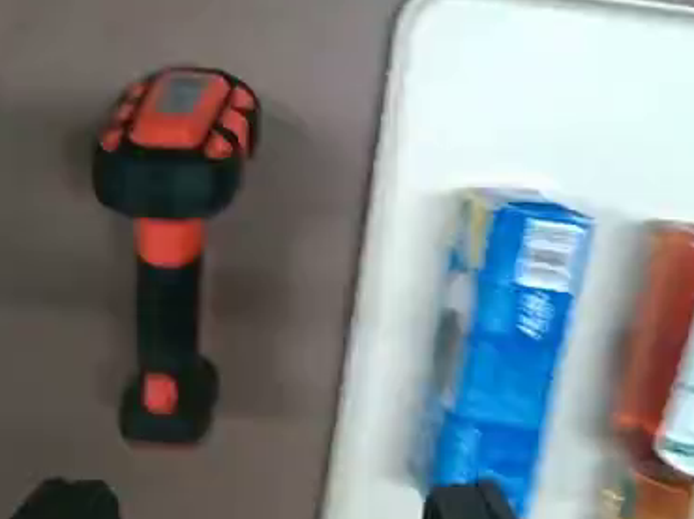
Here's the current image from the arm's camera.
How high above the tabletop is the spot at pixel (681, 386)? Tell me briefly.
It's 5.6 cm up.
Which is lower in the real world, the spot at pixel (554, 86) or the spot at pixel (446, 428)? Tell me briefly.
It's the spot at pixel (554, 86).
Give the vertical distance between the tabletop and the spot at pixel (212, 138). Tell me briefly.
It's 7.1 cm up.
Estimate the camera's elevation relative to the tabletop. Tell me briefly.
The camera is at 40.8 cm.
